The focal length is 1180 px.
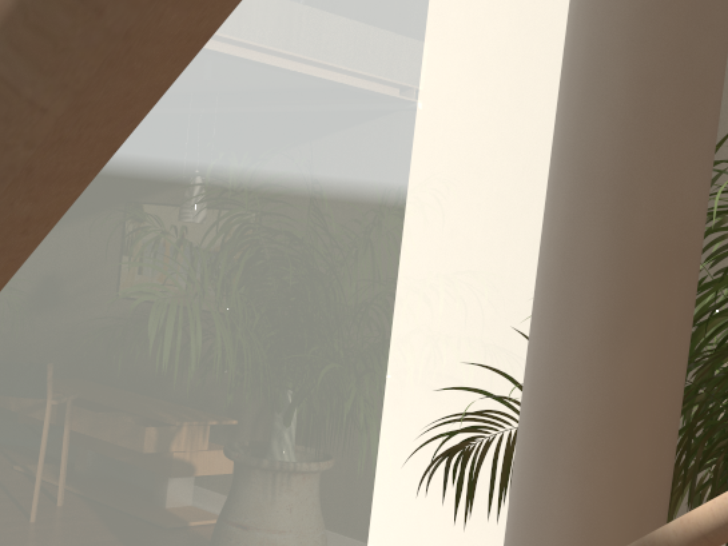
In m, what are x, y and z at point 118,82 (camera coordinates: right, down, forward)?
(-0.04, -0.03, 0.20)

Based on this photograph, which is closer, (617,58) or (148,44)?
(148,44)

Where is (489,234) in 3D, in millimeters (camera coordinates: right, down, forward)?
(433, -133, 4174)

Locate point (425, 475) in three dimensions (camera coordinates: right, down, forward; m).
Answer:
(0.20, 0.65, 3.81)

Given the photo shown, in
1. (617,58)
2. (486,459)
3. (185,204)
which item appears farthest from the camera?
(486,459)

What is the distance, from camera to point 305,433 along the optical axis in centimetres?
358

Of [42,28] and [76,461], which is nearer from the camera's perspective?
[42,28]

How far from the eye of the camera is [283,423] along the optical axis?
3.51 m

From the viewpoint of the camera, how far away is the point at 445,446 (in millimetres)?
4099

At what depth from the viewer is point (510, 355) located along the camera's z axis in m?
4.33

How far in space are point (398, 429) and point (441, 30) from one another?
1.30 m

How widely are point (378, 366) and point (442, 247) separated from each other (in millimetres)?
477

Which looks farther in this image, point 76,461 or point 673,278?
point 76,461

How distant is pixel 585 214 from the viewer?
149 centimetres

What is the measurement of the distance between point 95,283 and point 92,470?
0.49 meters

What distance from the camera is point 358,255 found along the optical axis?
369 cm

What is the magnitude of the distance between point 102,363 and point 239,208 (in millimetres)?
608

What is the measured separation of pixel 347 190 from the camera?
3.63 metres

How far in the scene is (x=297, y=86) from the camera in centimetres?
343

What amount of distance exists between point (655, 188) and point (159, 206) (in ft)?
6.10

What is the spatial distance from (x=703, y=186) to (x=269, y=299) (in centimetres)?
205

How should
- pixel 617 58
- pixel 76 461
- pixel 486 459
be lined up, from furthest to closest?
pixel 486 459, pixel 76 461, pixel 617 58

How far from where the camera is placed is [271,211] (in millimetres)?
3403
